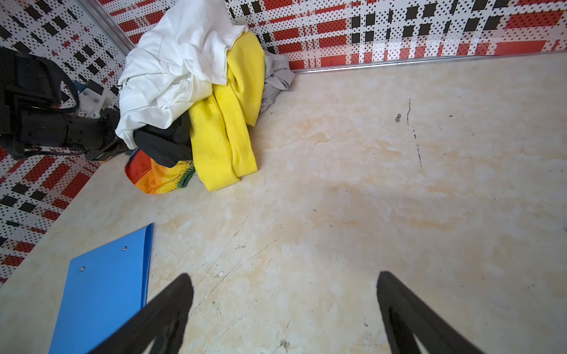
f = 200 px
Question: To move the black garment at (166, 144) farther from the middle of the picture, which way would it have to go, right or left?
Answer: left

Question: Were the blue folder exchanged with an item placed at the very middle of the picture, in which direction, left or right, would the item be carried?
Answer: left

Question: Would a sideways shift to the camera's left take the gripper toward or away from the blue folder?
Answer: toward

